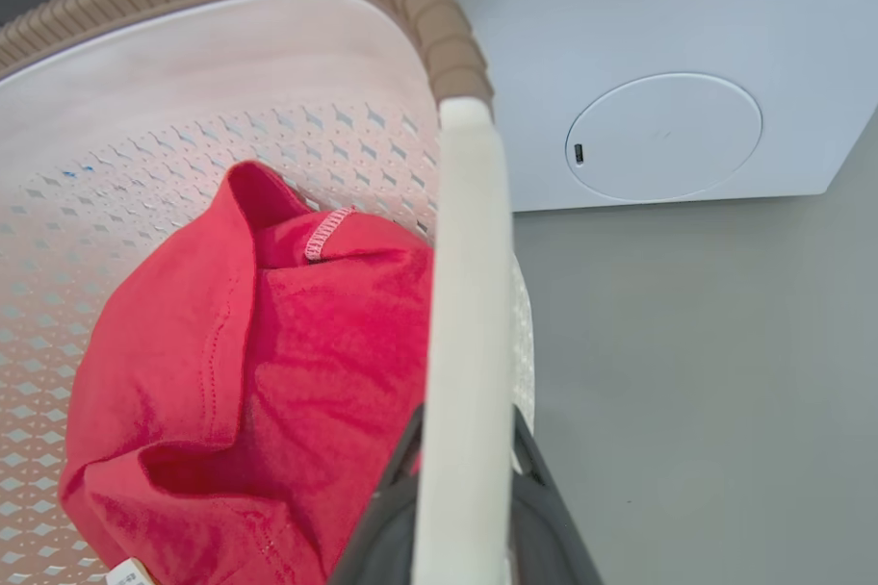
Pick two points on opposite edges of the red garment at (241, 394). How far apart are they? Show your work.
True size ≈ 13.7 cm
Edges: (149, 573), (336, 212)
Apparent size = √((336 − 149)² + (573 − 212)²) = 407 px
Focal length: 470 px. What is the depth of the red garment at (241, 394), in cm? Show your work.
Distance from the camera = focal length × true size ÷ apparent size = 470 × 13.7 ÷ 407 = 15.8 cm
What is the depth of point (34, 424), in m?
0.212
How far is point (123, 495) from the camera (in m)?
0.146
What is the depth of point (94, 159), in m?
0.172
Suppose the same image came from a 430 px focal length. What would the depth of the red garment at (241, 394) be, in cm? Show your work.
Distance from the camera = focal length × true size ÷ apparent size = 430 × 13.7 ÷ 407 = 14.5 cm
